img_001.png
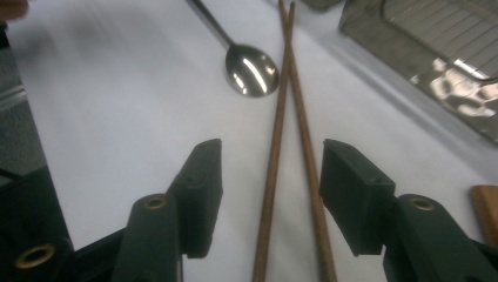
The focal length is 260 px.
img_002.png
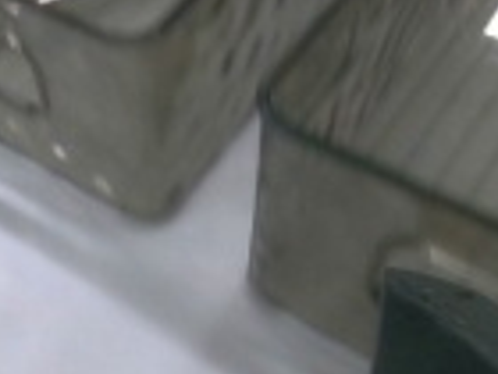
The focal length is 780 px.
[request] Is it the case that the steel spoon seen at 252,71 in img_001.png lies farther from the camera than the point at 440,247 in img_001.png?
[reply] Yep.
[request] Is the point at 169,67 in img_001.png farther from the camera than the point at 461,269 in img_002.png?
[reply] Yep.
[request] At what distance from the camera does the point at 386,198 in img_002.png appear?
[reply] ~15.6 centimeters.
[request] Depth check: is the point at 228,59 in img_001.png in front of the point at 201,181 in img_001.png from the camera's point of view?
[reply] Nope.
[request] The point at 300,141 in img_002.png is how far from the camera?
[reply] ~15.8 centimeters.
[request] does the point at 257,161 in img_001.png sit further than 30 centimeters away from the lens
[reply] Nope.
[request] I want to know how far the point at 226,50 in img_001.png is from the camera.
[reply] ~21.3 centimeters.
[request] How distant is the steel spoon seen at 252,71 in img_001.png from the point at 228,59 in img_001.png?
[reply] ~2.2 centimeters.
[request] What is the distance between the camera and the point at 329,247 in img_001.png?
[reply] ~13.6 centimeters.
